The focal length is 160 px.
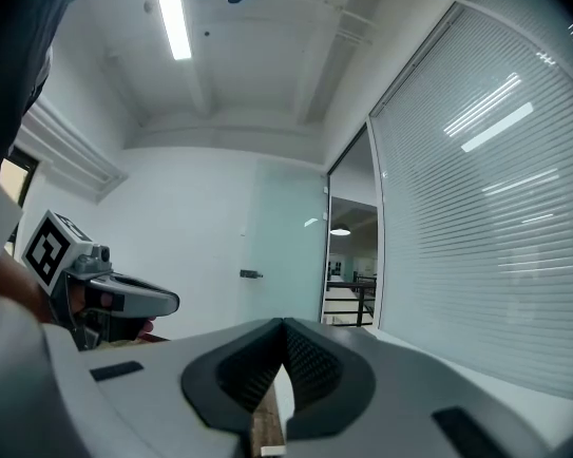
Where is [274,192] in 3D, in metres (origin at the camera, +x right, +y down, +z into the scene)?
(-0.123, -0.393, 1.694)

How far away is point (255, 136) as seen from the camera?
2.022 m

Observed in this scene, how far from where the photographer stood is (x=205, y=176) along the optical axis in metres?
1.635

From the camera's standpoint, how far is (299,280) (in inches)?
61.12

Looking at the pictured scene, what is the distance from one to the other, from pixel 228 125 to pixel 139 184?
141.2 centimetres

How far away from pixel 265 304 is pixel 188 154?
6.357 ft

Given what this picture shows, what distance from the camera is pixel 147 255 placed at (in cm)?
135.5

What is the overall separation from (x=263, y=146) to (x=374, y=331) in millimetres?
2248

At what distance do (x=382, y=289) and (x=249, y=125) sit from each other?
8.084 feet

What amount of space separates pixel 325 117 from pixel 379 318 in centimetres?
258.9

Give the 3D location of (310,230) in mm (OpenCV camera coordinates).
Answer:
(260, 15, 1691)

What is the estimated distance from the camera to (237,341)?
66 mm

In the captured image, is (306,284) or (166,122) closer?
(306,284)

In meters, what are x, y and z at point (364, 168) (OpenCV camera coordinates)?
(1.187, -0.939, 2.243)

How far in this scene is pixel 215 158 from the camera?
1.704 meters

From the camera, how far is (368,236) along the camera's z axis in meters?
4.237

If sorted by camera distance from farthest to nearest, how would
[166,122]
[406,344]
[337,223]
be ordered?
[337,223]
[166,122]
[406,344]

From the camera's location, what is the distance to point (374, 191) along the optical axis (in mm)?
2266

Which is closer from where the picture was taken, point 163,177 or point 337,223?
point 163,177

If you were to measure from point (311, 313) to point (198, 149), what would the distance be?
7.571 feet

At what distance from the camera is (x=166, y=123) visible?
183.4 cm

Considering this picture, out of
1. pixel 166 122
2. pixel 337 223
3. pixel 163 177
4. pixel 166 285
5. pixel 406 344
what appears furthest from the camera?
pixel 337 223

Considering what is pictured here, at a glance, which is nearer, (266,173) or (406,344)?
(406,344)
